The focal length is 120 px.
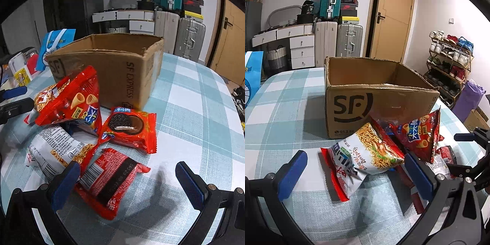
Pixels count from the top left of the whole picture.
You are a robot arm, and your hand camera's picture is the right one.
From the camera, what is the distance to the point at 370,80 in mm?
428

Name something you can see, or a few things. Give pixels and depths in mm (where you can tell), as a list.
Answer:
- shoe rack (451, 62)
- red cone-snack bag (421, 135): 216 mm
- purple bag (468, 99)
- white noodle bag (365, 156): 190 mm
- open cardboard SF box (378, 105): 235 mm

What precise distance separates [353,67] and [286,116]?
0.28 metres

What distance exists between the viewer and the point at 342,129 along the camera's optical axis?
0.868ft

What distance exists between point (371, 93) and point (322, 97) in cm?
26.8

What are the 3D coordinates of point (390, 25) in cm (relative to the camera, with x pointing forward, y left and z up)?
(222.3, -67.6, 252.2)

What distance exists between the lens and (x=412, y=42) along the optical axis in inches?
106.63

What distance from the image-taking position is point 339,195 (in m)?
0.18

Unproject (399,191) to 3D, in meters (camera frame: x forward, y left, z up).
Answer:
(0.219, -0.075, -0.154)

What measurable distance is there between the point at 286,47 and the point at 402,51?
3128 millimetres

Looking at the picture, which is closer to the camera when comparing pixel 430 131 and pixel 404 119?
pixel 430 131

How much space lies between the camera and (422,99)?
256 millimetres

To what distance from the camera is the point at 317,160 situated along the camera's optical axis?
237 mm

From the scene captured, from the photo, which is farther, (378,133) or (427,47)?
(427,47)

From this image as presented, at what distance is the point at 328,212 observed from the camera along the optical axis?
0.16m

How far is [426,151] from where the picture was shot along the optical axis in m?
0.20

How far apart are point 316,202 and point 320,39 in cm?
240.9

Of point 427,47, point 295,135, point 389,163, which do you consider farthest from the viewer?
point 427,47
